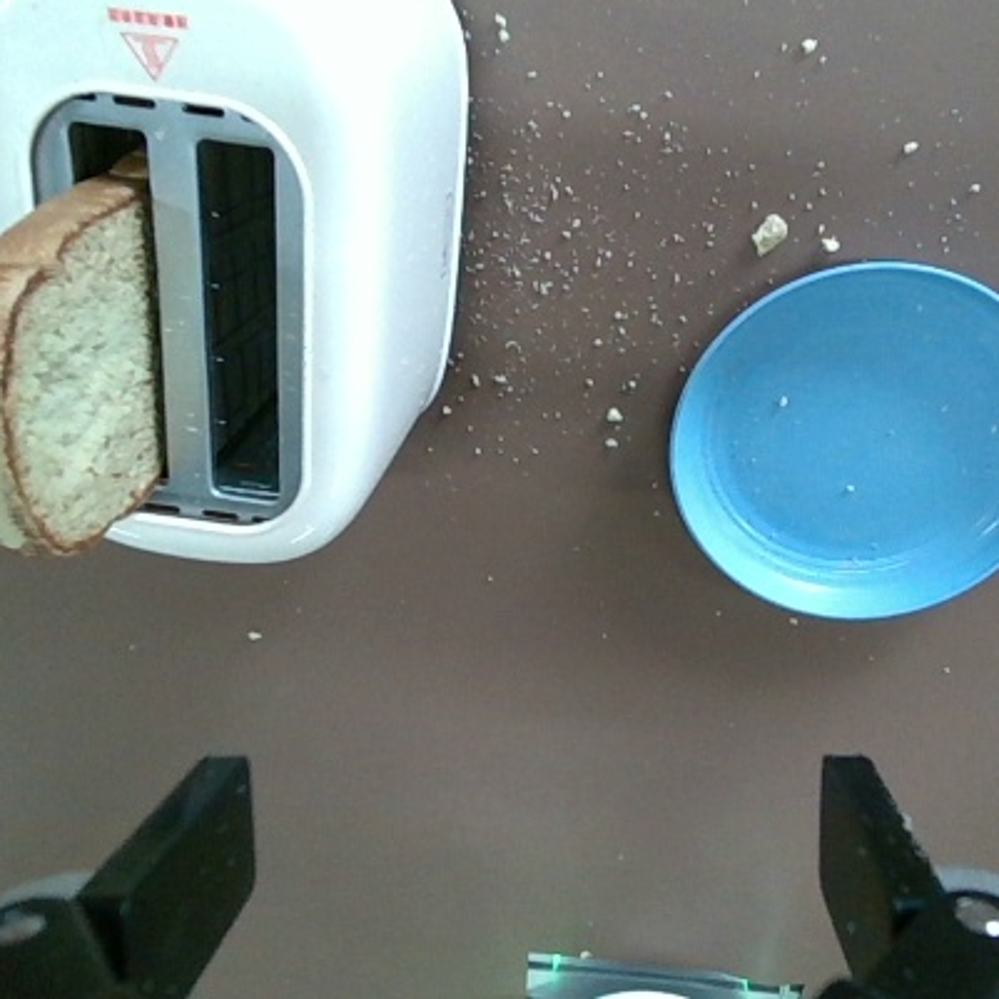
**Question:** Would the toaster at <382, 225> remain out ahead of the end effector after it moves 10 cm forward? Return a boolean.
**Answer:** True

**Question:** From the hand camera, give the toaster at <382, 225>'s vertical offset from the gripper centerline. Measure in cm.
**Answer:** 11.0 cm up

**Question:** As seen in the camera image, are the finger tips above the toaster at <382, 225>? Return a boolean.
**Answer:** False

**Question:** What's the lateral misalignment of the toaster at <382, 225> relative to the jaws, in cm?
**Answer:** 6.3 cm left

